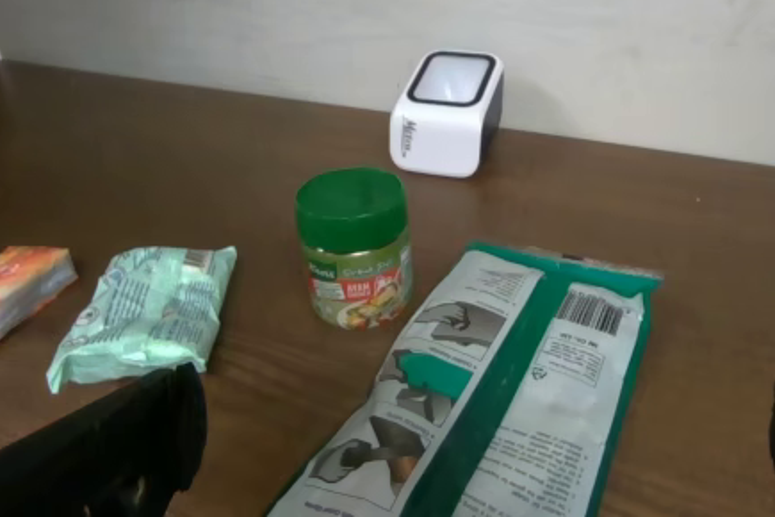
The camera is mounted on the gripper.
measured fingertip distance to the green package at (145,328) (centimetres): 28.9
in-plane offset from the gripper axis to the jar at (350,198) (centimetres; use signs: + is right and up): -7.4, -7.3
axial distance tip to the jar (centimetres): 23.6
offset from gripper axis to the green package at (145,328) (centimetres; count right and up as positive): -18.3, -12.8
